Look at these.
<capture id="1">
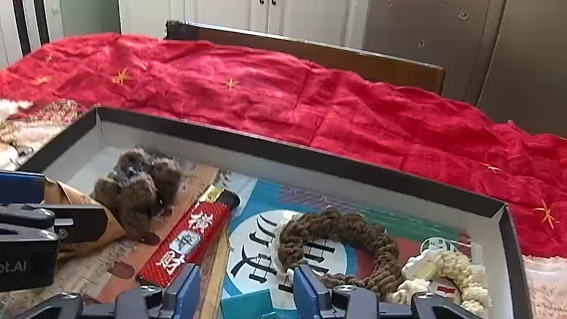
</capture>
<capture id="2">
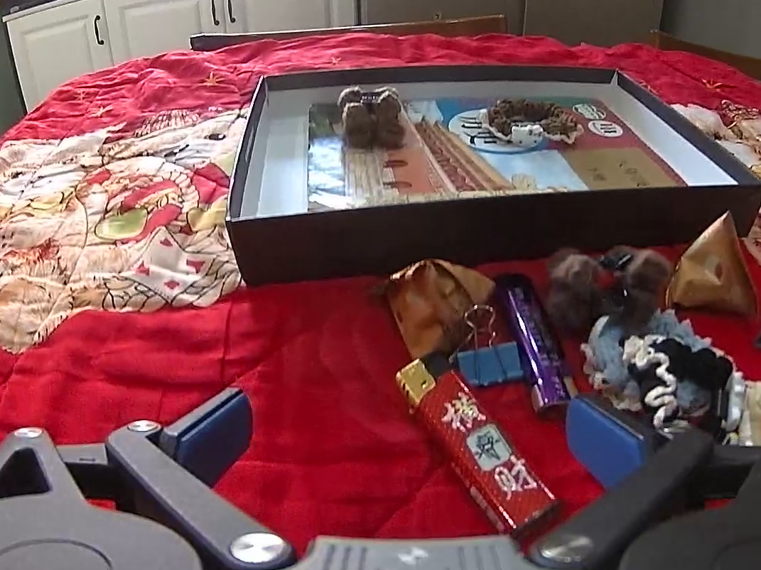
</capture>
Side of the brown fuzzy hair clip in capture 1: left.
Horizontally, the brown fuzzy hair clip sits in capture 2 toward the right.
